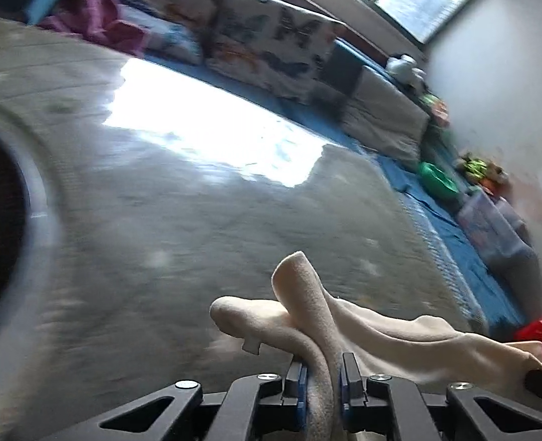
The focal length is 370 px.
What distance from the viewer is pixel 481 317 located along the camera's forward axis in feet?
4.14

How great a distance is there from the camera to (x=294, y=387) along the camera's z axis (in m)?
0.10

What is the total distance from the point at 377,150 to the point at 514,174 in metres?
0.89

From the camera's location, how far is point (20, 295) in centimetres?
17.6

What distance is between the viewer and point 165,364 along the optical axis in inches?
7.85

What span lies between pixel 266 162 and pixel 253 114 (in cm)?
11.8

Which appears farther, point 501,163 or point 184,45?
point 501,163

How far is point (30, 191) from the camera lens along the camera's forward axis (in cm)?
22.8

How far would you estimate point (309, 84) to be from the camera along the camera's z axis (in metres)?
1.83

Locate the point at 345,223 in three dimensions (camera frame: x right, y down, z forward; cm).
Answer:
(8.9, 0.3, 44.2)

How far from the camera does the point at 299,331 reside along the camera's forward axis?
6.33 inches

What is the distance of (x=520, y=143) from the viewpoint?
6.291ft

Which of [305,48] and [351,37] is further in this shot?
[351,37]

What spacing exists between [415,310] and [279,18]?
63.55 inches

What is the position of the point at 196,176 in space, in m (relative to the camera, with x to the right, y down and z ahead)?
(-0.070, -0.042, 0.344)

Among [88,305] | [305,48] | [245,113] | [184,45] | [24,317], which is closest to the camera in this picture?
[24,317]

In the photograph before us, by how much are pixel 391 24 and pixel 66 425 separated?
3081 mm

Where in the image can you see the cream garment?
[401,335]
